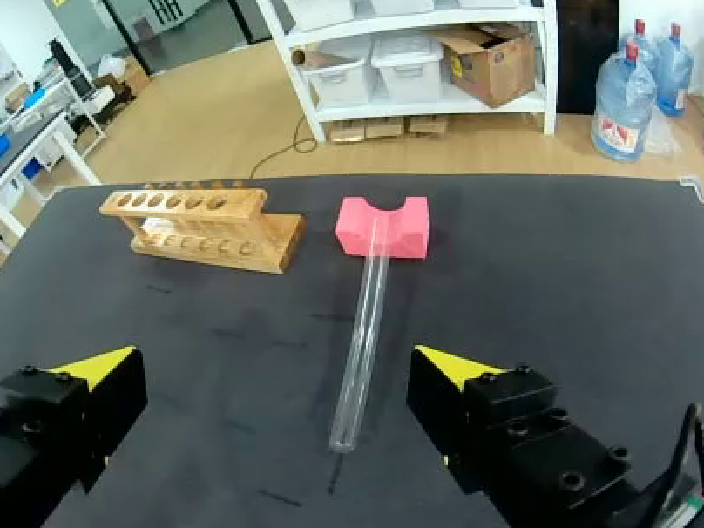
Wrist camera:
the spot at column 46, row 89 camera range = 2.37 m.
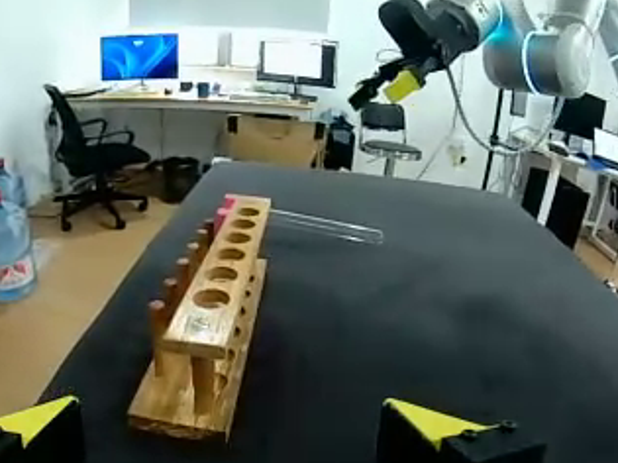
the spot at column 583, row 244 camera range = 2.97 m.
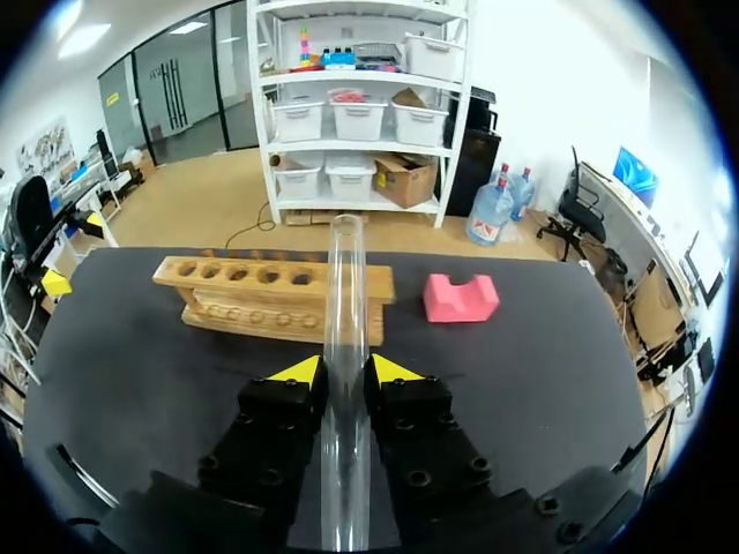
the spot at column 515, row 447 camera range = 0.16 m.
